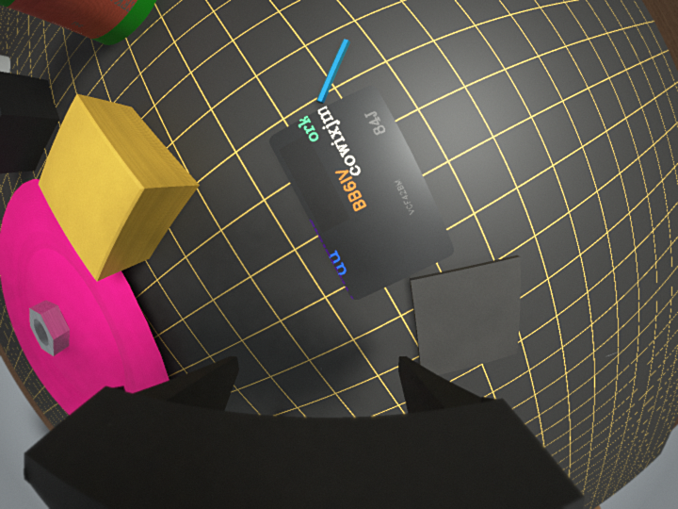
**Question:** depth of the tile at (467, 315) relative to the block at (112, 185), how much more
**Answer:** Approximately 4.7 centimeters.

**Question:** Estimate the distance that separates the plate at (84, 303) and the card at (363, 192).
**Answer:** The distance is about 20.4 centimeters.

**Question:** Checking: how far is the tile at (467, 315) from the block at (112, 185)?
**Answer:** Roughly 16.9 centimeters.

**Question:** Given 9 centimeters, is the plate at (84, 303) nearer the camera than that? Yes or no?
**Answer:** No.

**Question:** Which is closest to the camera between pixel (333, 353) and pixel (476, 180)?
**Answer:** Closer: pixel (476, 180)

